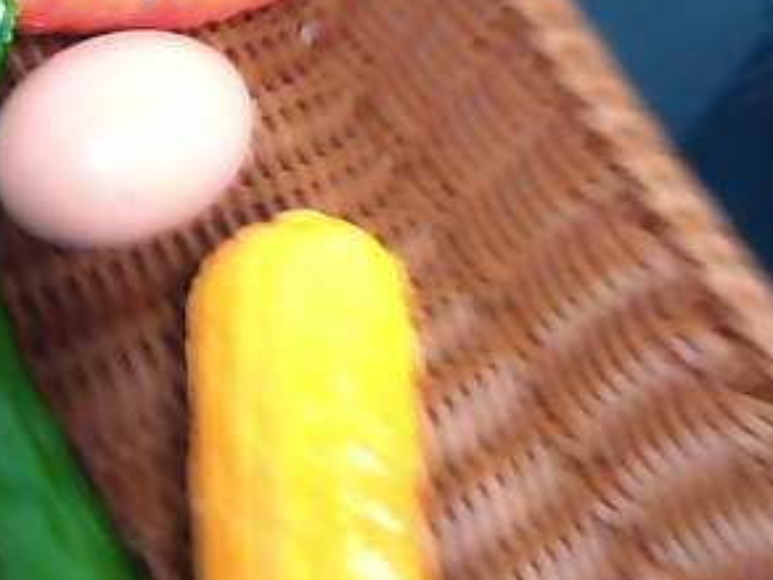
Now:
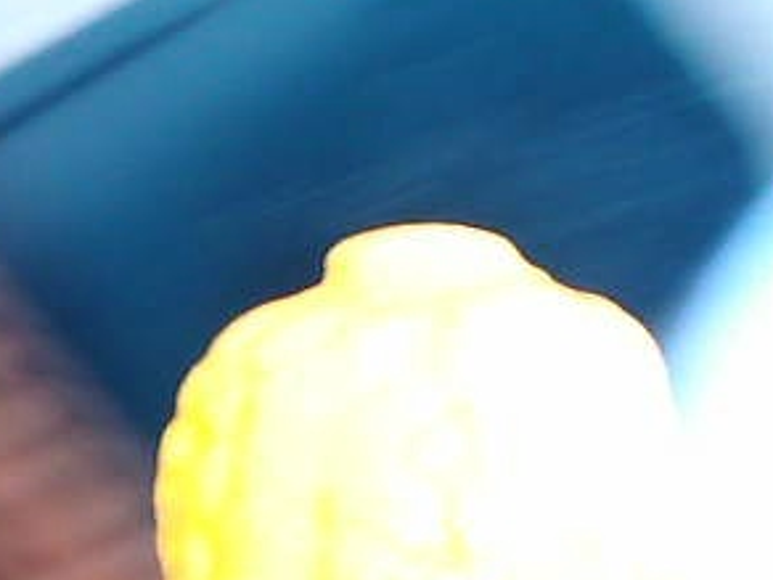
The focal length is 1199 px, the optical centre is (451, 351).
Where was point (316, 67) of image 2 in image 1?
out of view
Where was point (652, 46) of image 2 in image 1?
out of view
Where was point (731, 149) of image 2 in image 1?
out of view
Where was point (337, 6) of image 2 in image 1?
out of view
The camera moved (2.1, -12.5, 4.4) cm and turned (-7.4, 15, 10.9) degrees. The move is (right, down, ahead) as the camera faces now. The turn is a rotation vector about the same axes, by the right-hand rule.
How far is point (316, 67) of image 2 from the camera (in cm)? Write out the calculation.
Match in image 1: out of view, so can't triangulate
Estimated depth ~ 34.2 cm
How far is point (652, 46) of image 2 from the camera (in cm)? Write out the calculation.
Match in image 1: out of view, so can't triangulate
Estimated depth ~ 40.0 cm
